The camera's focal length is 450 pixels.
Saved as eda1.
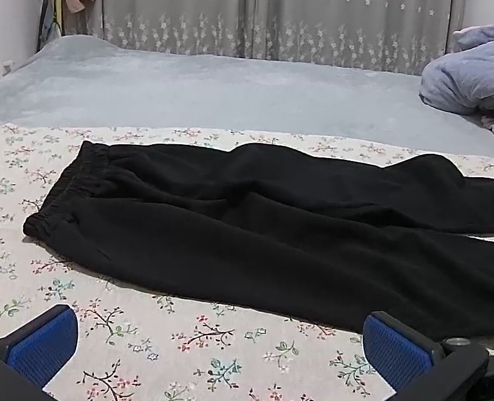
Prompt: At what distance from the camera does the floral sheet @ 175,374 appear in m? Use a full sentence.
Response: The estimated depth of the floral sheet @ 175,374 from the camera is 0.335 m.

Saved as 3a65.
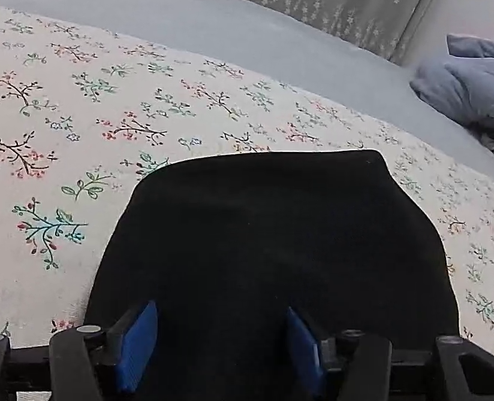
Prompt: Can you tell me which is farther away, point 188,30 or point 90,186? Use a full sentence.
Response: Depth comparison of point 188,30 and point 90,186: the farther is point 188,30.

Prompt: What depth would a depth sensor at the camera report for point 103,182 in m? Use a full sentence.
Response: Seen from the camera, point 103,182 lies at a depth of 0.285 m.

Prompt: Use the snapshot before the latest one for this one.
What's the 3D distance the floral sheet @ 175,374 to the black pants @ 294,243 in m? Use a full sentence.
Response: From the floral sheet @ 175,374 to the black pants @ 294,243 it is 0.200 m.

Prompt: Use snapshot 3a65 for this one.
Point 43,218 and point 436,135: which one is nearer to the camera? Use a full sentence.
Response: Out of point 43,218 and point 436,135, closest to the camera is point 43,218.

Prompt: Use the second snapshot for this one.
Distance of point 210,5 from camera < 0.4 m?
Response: No.

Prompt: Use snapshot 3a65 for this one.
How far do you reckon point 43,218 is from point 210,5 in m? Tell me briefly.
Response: Straight-line distance, point 43,218 to point 210,5: 0.785 m.

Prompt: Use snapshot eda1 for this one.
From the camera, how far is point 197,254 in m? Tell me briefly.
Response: By my estimate, point 197,254 is 0.447 m from the camera.

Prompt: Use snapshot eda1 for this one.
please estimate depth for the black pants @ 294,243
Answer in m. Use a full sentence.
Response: The distance between the camera and the black pants @ 294,243 comes out to 0.473 m.

